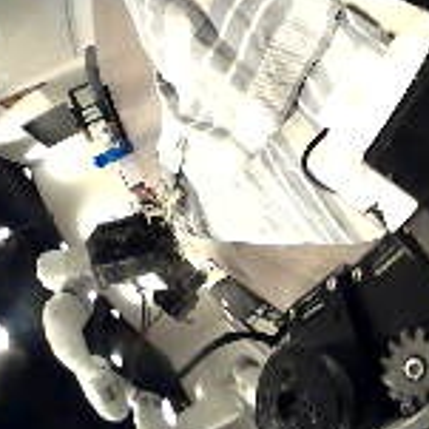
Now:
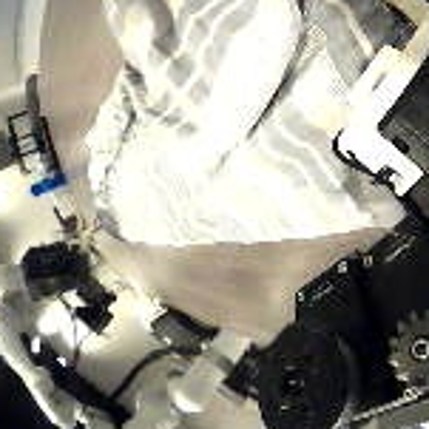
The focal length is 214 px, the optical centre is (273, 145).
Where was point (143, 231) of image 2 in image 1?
[238, 225]
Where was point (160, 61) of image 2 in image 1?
moved
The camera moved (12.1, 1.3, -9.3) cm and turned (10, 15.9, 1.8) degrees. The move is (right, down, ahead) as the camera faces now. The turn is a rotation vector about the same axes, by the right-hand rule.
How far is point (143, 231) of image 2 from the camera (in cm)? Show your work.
In image 1: (238, 225)
Lens distortion: too large to triangulate
Depth ≈ 36.2 cm
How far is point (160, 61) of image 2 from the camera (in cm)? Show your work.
In image 1: it moved, so can't triangulate
Depth ≈ 18.3 cm
